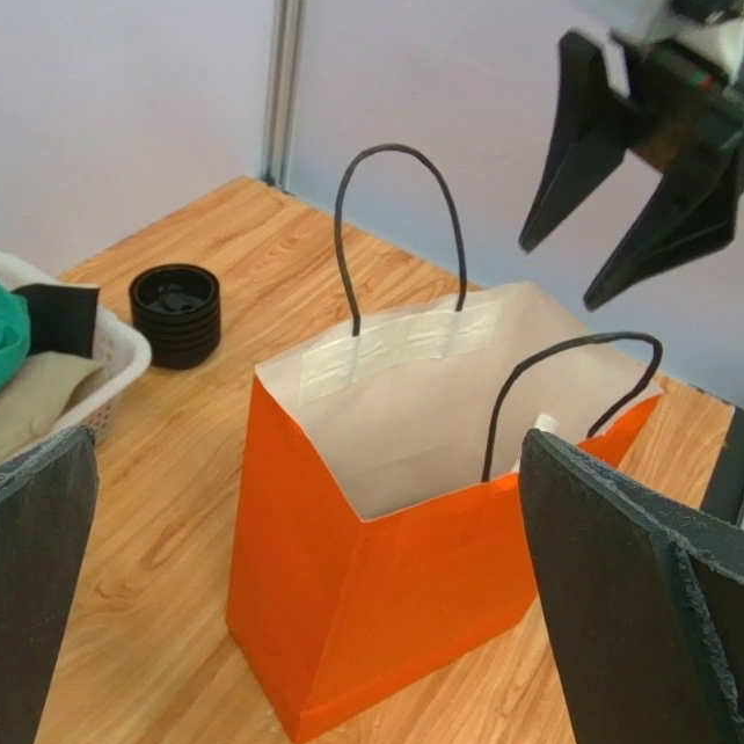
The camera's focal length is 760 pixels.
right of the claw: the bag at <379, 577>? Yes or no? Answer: Yes
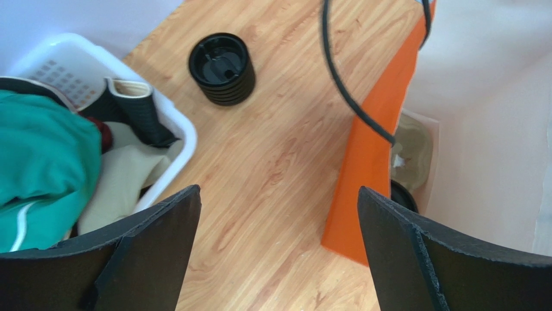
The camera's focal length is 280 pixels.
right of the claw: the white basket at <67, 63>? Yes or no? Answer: No
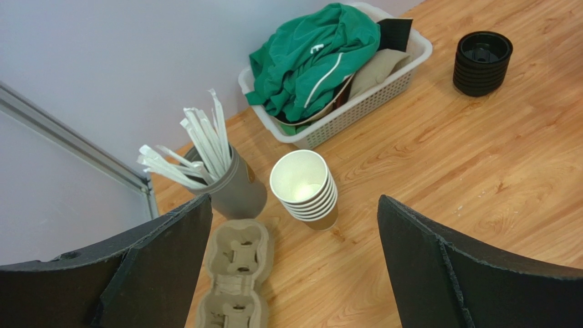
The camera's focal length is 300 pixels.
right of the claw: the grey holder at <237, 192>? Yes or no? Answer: No
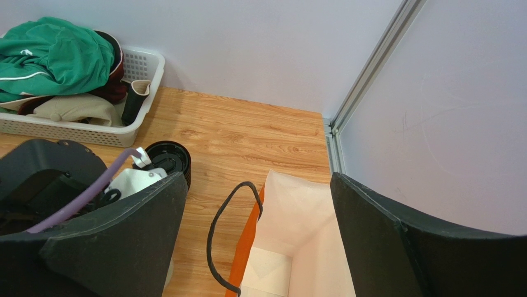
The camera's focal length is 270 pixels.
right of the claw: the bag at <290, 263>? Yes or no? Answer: Yes
